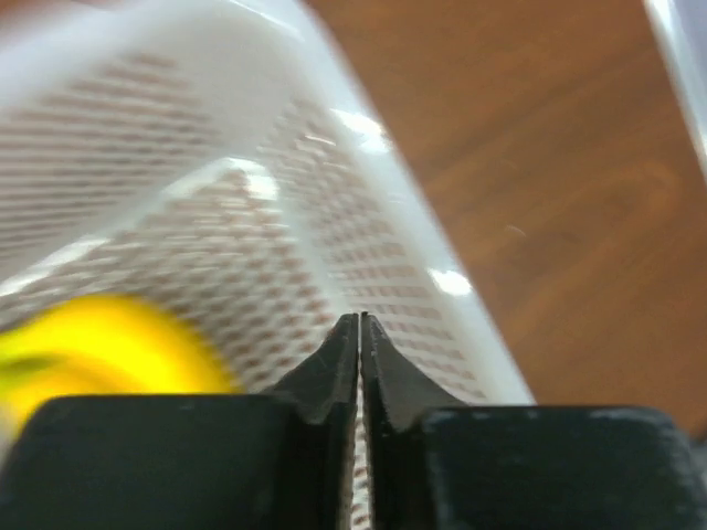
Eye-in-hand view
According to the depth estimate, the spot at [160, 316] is 196 mm from the camera.
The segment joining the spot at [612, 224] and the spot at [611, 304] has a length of 55 mm.
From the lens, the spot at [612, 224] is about 294 mm away.
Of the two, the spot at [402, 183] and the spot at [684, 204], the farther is the spot at [684, 204].
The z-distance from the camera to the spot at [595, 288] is 296 mm.
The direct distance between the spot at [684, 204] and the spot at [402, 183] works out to 265 mm.
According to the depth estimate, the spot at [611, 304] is 300 mm from the camera.
